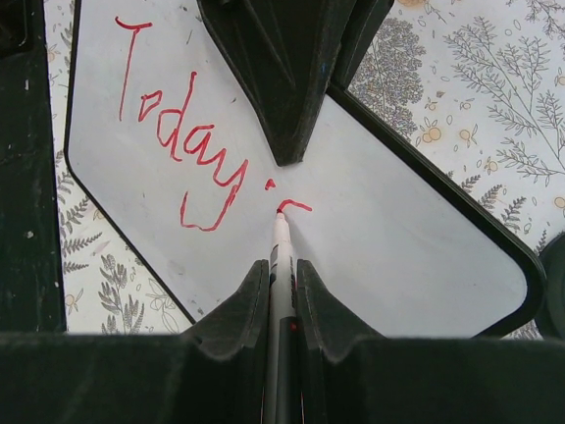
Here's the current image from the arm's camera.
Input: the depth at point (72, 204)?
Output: Approx. 13.0 in
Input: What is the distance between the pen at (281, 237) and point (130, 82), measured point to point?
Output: Approx. 5.8 in
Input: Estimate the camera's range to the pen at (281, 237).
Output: Approx. 6.7 in
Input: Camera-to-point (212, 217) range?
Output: Approx. 9.2 in
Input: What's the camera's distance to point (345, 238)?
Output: Approx. 6.9 in
